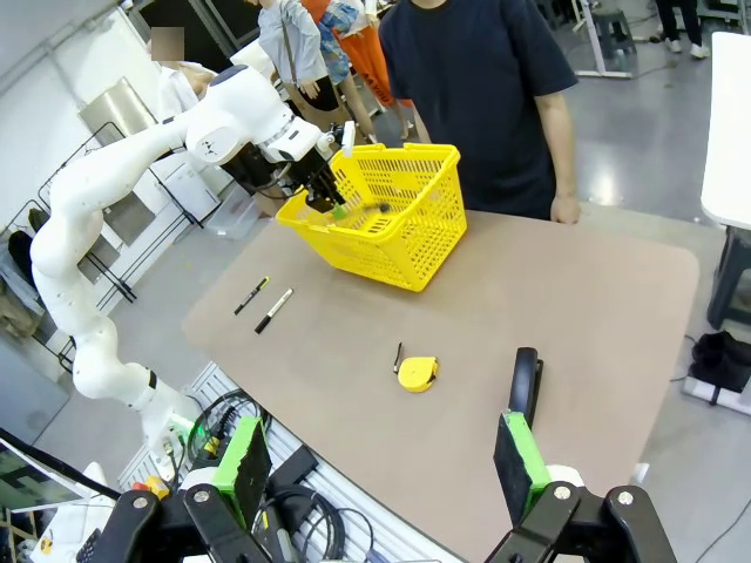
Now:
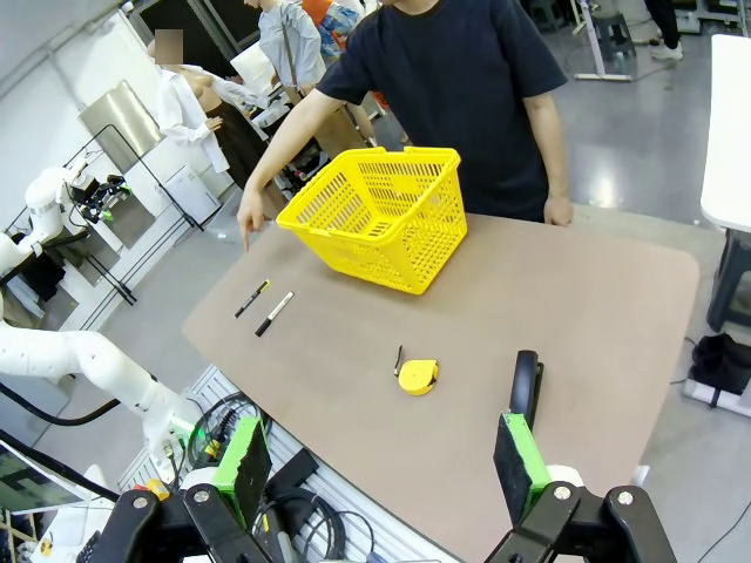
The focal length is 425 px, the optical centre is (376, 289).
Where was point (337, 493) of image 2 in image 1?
[336, 490]
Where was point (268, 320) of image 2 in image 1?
[267, 317]
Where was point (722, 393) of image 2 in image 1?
[722, 391]
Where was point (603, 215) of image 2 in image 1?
[604, 212]
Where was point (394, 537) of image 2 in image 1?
[394, 535]
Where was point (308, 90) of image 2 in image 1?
[307, 87]
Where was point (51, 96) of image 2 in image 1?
[50, 94]
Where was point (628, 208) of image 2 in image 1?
[628, 205]
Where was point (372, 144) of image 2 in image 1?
[372, 141]
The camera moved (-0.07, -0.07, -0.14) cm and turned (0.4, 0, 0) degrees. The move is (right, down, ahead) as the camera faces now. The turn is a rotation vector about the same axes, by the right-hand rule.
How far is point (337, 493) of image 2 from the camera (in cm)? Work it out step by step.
Match in image 1: (336, 490)
Lens distortion: too large to triangulate
Depth by eye ≈ 77.1 cm
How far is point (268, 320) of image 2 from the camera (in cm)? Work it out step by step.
Match in image 1: (267, 317)
Lens distortion: small
Without the rotation = (267, 317) rotated by (-0.4, 0, 0) degrees = (267, 320)
Shift in x = 267 − 268 = -1 px, too small to triangulate
Depth by eye ≈ 98.5 cm
